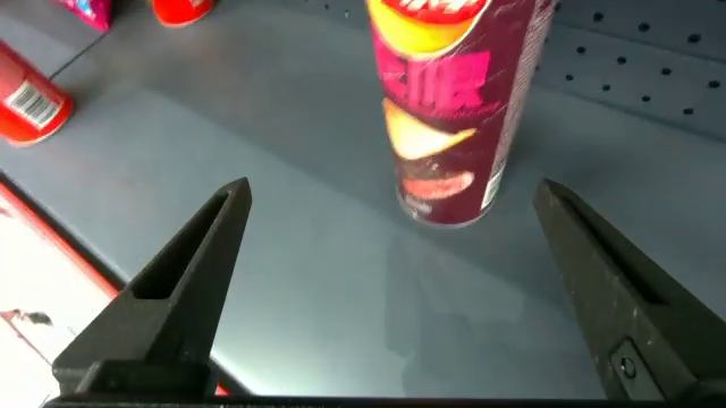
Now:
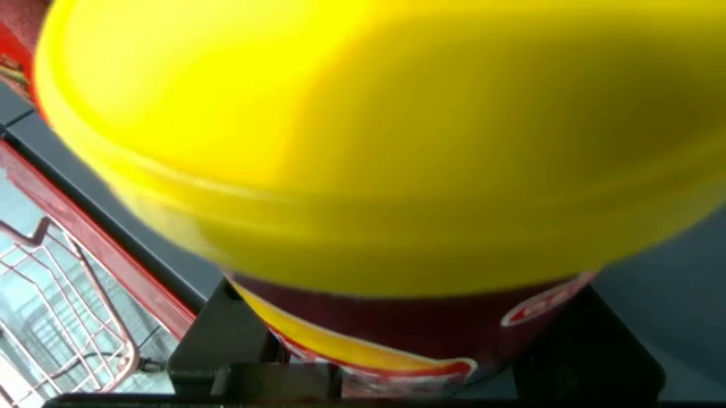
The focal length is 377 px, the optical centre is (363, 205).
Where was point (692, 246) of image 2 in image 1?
[618, 211]
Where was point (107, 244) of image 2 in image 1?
[62, 251]
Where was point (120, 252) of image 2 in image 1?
[73, 258]
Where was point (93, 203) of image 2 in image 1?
[48, 214]
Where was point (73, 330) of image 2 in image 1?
hidden
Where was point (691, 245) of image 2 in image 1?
[617, 210]
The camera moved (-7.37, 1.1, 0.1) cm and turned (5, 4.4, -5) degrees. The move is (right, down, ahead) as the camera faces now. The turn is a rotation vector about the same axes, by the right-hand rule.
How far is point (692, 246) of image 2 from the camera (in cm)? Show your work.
In image 1: (618, 211)
Lens distortion: small
Without the rotation = (618, 211) rotated by (-5, -4.4, 5) degrees = (577, 263)
Disparity in x = 577 − 692 = -115 px
Pixels from centre = 577 − 363 = 214 px
Depth = (focal length × move right − pixels from centre × move ahead) / disparity = (377 × (-7.37) − 214 × 0.1) / (-115) = (-2778.49 − 21.4) / (-115) = -2799.89 / (-115) = 24.3 cm
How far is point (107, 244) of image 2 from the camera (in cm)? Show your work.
In image 1: (62, 251)
Lens distortion: small
Without the rotation = (62, 251) rotated by (-5, -4.4, 5) degrees = (3, 259)
Disparity in x = 3 − 107 = -104 px
Pixels from centre = 3 − 363 = -360 px
Depth = (focal length × move right − pixels from centre × move ahead) / disparity = (377 × (-7.37) − (-360) × 0.1) / (-104) = (-2778.49 − (-36)) / (-104) = -2742.49 / (-104) = 26.4 cm
